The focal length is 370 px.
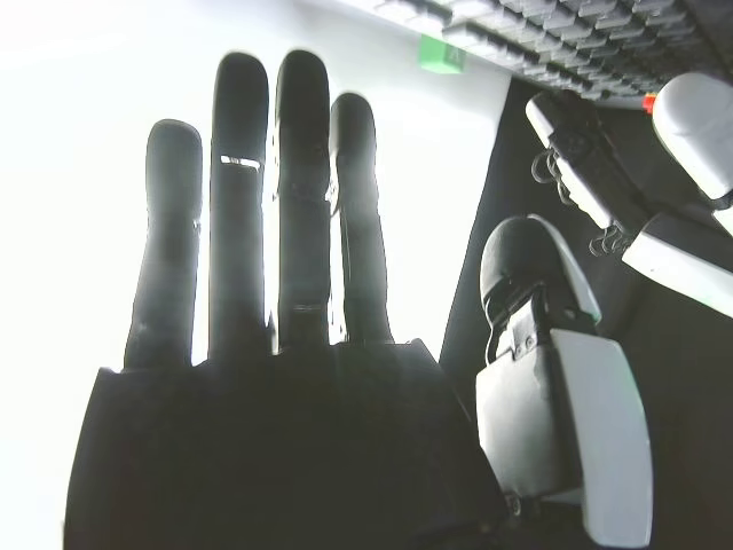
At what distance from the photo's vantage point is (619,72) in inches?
8.90

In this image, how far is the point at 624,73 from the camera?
0.747 ft

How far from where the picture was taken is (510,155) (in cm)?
50.0

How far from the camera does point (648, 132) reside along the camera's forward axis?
1.605ft

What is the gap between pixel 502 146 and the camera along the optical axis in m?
0.495
